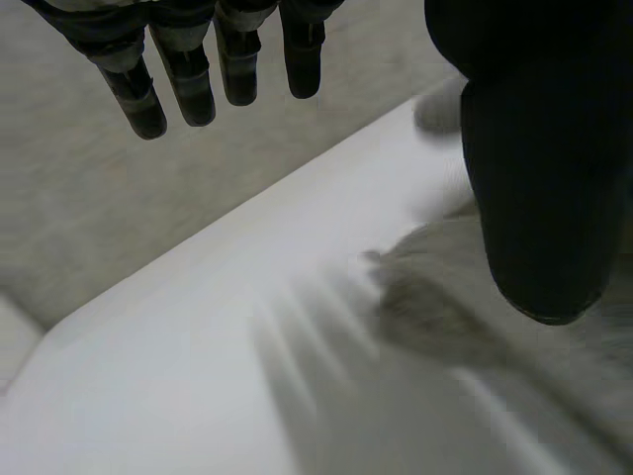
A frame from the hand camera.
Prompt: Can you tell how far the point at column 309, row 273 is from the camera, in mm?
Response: 424

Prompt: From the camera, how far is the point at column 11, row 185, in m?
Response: 0.577

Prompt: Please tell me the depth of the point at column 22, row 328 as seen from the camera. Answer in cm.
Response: 60.4

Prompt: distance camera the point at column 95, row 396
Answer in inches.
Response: 16.1

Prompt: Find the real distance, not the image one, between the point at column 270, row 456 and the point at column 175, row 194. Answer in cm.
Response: 50.0

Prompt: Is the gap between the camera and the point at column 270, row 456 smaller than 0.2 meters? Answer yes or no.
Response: no

